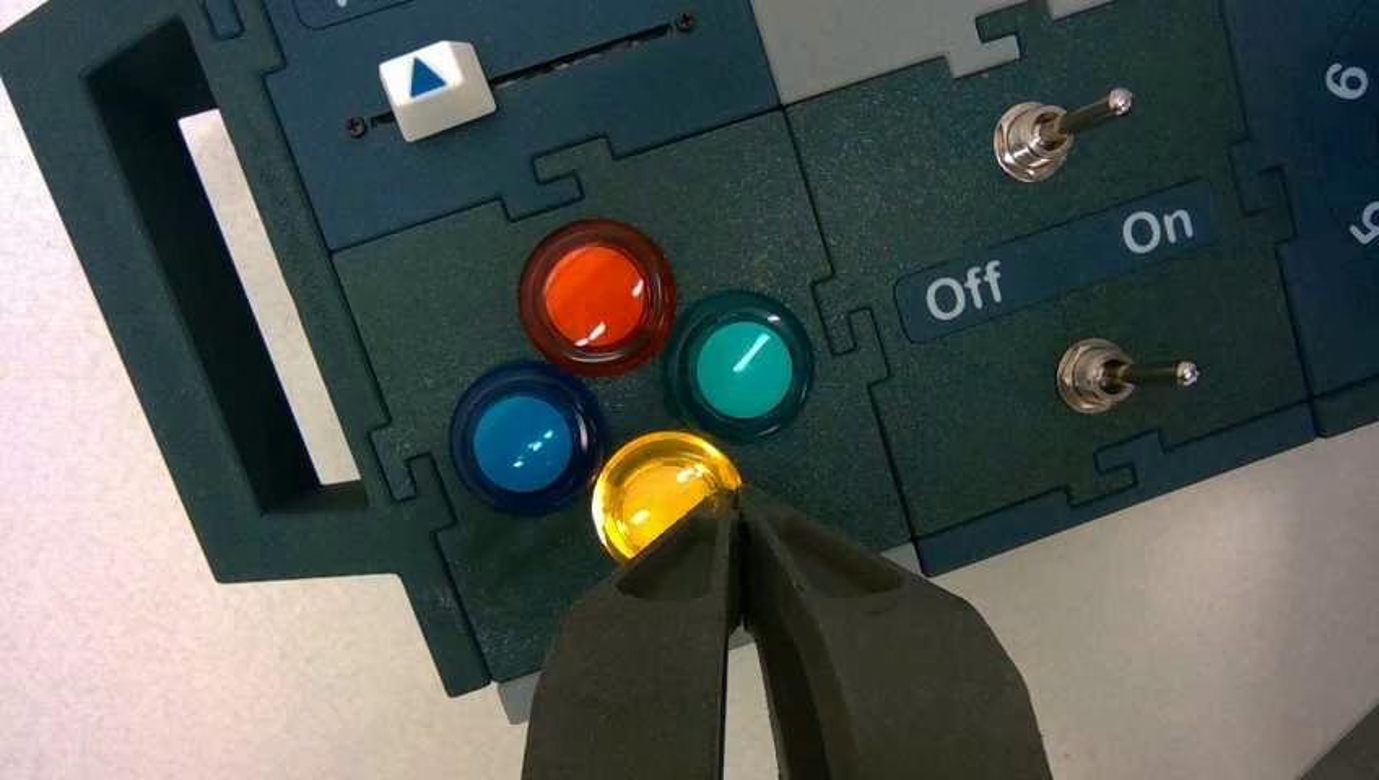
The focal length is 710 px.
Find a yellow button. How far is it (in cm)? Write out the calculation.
Position in the image: (659, 488)
Endpoints: (595, 524), (715, 445)
Span in pixels = sqrt((715 - 595)**2 + (524 - 445)**2) = 144 px
Real span ~ 3.1 cm
Depth = focal length * real span / span in pixels = 710 * 3.1 / 144 = 15.3 cm
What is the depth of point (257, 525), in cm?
14.9
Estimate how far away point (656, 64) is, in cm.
14.6
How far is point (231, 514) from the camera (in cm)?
14.9
